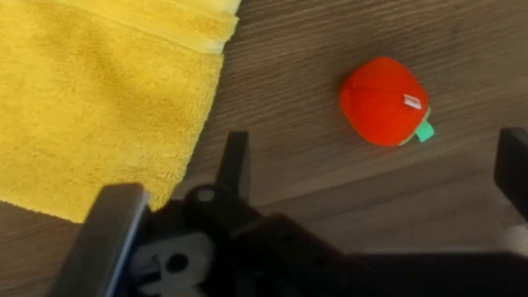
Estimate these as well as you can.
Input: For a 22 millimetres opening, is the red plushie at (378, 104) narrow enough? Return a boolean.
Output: false
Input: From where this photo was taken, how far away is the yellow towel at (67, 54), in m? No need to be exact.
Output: 0.27
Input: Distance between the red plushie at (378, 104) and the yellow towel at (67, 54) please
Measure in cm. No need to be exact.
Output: 19
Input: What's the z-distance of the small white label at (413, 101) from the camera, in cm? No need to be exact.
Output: 27
